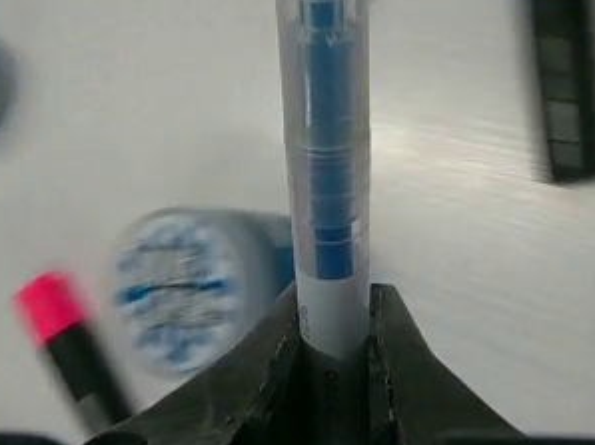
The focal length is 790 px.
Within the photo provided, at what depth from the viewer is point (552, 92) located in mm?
280

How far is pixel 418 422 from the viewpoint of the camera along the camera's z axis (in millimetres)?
82

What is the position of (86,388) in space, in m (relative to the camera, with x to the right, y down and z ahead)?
(-0.100, 0.079, 0.388)

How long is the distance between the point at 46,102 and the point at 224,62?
0.116 m

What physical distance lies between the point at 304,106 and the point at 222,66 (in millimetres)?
286

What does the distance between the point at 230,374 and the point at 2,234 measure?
376mm

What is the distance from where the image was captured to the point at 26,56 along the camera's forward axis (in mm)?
440

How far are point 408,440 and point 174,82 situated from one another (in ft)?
1.085

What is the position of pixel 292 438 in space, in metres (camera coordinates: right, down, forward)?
(-0.001, 0.030, 0.110)

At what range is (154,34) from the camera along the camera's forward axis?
39.5 cm

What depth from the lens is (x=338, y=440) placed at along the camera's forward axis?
12.2 cm

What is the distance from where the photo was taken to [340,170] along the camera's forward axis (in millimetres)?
98

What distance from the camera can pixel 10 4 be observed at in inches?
17.65

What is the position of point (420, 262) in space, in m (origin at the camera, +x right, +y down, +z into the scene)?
(0.050, 0.016, 0.318)

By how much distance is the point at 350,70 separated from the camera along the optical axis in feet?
0.304

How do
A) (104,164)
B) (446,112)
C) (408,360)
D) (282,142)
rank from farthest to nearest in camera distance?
(104,164), (282,142), (446,112), (408,360)

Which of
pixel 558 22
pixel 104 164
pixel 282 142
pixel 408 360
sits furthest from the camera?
pixel 104 164

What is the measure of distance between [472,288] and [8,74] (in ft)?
0.946

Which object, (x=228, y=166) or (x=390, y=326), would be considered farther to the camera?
(x=228, y=166)

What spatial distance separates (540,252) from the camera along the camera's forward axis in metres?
0.293

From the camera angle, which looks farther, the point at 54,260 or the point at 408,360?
the point at 54,260

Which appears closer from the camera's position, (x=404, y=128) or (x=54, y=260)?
(x=404, y=128)

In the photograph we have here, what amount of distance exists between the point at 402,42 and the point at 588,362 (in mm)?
149
